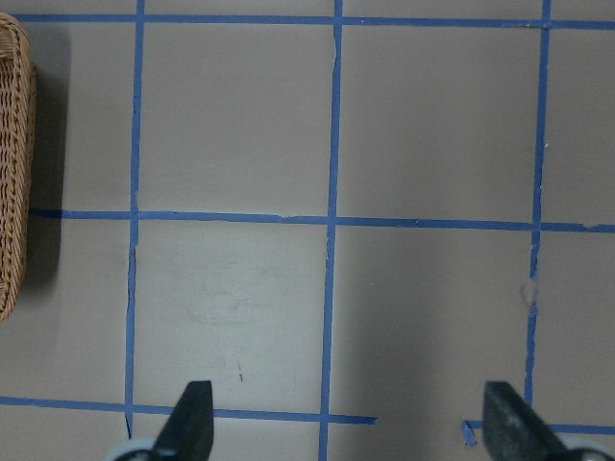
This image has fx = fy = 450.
Pixel (226, 350) is how far from the camera? A rough figure will do. 0.54m
What's the camera depth reading for pixel (28, 265)? A rough figure will do. 0.54m
Along the viewing direction, how far away is pixel (416, 285)? A rough figure will do. 0.53m
From where this photo was taken, how far away is pixel (507, 134)? A rough figure will do. 0.51m
Report the depth value at pixel (127, 252). A rough figure will do. 0.54m
What is the distance between the camera and pixel (393, 392)? A rough figure will do. 0.53m
please estimate depth for pixel (54, 112)
A rough figure will do. 0.53m
